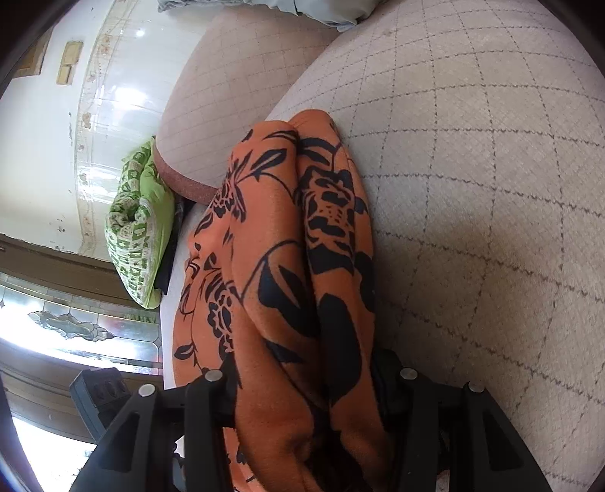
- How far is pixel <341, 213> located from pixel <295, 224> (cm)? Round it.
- Approximately 2 centimetres.
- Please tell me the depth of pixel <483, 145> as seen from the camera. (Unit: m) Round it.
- Roughly 0.08 metres from the viewpoint.
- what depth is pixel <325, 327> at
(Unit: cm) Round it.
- It's about 8 centimetres away.
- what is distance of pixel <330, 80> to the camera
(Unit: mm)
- About 214 millimetres from the camera.
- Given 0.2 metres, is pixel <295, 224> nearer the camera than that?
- Yes.
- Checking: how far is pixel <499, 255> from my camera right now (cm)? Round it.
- I'd estimate 7 centimetres.
